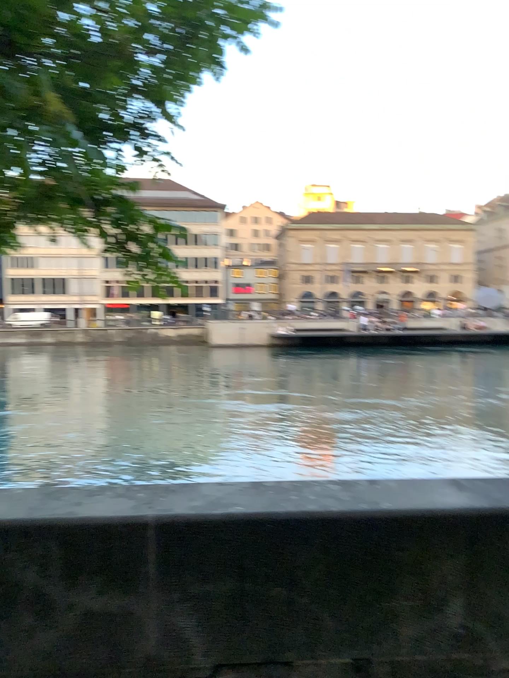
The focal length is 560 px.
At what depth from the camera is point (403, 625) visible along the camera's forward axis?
7.41ft

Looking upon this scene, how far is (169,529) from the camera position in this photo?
2199mm

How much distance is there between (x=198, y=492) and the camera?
2338mm

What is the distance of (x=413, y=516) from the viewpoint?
2.26m

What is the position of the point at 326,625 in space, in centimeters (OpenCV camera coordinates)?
(29, 117, 224)

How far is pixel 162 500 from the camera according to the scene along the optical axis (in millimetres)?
2312

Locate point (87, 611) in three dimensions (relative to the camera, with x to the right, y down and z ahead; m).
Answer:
(-0.65, 1.10, 2.19)

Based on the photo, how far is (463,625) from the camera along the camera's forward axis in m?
2.28

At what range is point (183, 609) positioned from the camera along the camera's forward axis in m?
2.21

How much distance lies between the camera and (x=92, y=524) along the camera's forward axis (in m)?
2.18

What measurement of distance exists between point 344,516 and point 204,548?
57cm

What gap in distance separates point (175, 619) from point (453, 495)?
48.0 inches

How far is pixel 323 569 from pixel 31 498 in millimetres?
1216

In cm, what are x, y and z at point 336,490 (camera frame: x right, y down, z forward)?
(35, 66, 233)

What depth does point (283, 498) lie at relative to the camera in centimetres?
232
